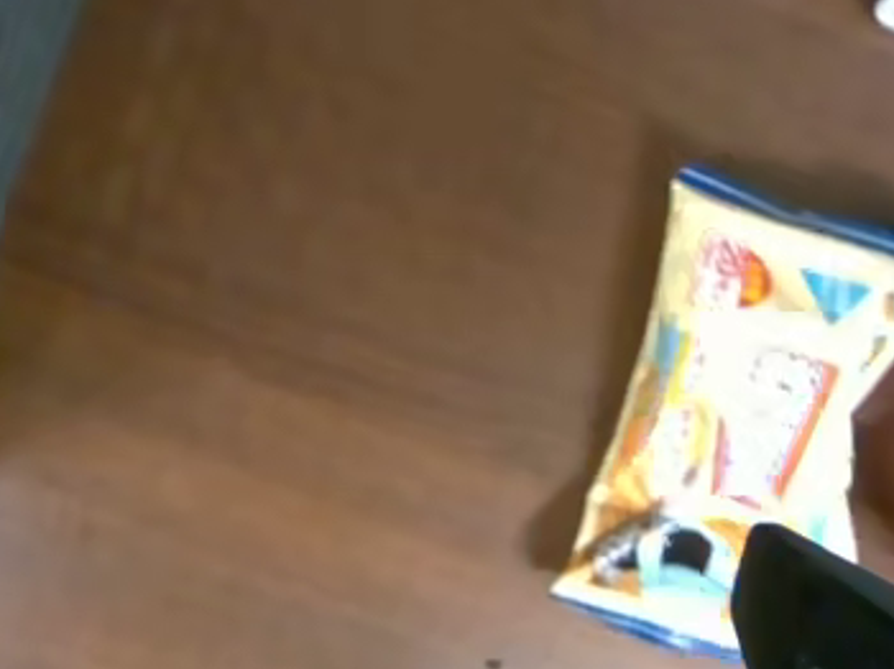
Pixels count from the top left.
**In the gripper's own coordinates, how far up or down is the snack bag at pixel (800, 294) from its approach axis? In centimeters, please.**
You'd move 10.3 centimeters down.

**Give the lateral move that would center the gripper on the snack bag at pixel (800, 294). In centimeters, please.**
From here, 21.9 centimeters right.

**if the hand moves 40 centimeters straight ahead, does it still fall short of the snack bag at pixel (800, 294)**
Nope

